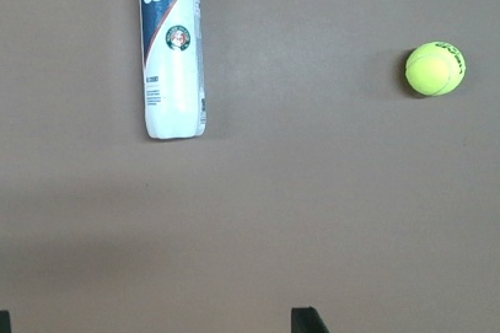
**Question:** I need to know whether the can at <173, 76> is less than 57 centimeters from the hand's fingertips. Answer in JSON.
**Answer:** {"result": true}

